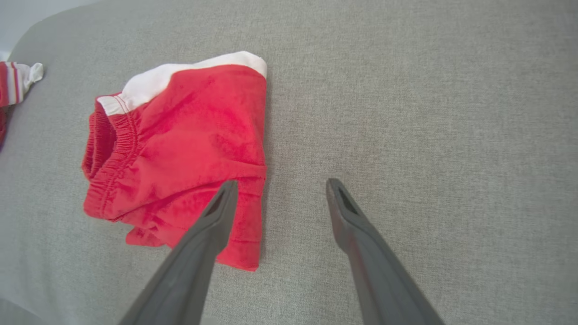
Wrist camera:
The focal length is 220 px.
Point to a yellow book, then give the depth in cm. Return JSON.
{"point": null, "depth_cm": null}
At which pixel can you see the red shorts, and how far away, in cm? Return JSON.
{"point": [181, 144], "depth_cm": 16.3}
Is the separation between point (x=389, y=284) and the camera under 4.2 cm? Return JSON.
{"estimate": false}
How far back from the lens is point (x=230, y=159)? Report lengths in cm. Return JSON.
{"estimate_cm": 15.6}
